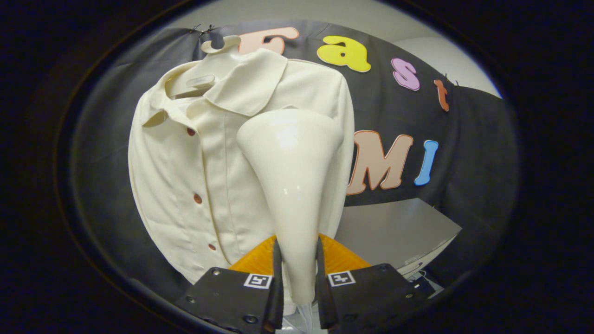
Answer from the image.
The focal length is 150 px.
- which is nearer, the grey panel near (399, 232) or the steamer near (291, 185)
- The steamer.
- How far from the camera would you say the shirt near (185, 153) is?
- 15.3 cm.
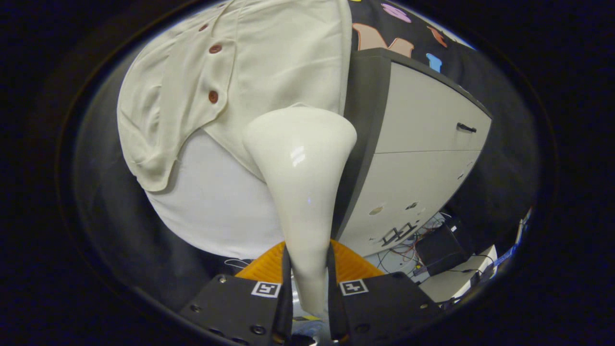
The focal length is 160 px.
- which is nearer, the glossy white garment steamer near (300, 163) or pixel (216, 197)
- The glossy white garment steamer near (300, 163).
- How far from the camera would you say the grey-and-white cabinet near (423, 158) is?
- 22.5 cm.
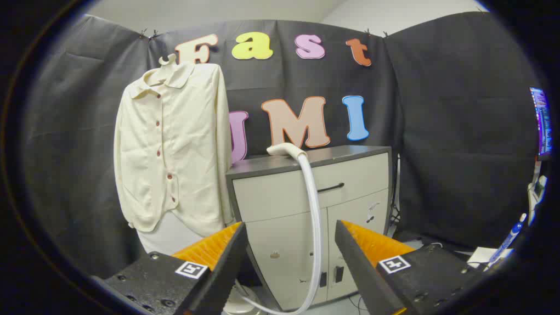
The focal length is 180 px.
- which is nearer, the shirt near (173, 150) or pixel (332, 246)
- The shirt near (173, 150).
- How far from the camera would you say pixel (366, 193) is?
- 51.6 cm.
